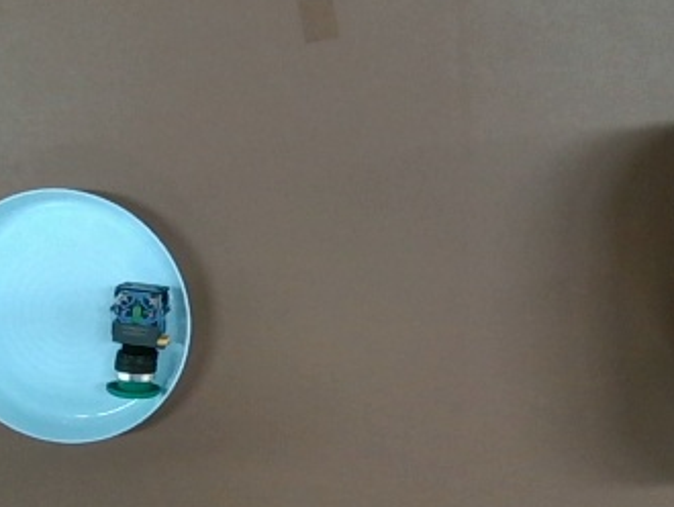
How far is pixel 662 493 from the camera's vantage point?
57.1 centimetres

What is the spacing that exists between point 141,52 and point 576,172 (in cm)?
30.8

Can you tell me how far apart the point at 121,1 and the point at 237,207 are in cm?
16.0

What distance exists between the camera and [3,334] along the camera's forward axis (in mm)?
568

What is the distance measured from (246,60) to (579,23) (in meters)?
0.22

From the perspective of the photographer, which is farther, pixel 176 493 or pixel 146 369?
pixel 176 493

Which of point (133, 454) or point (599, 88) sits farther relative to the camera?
point (133, 454)

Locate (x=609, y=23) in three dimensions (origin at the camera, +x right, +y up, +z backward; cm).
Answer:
(17.9, 15.1, -53.3)

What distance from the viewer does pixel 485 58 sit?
53.8cm

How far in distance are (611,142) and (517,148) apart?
0.206ft

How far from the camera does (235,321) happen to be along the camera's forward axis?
566 mm

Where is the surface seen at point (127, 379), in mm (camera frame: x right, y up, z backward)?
(-147, -88, -546)

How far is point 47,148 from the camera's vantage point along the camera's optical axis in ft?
1.82

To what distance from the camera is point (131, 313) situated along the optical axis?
541 mm

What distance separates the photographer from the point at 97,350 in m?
0.57

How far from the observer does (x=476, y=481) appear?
0.57 meters

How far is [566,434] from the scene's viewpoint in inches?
22.37

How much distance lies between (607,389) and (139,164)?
1.203 feet

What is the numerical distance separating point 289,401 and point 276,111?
0.21 metres

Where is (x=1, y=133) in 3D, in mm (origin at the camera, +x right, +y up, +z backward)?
(-237, 84, -554)
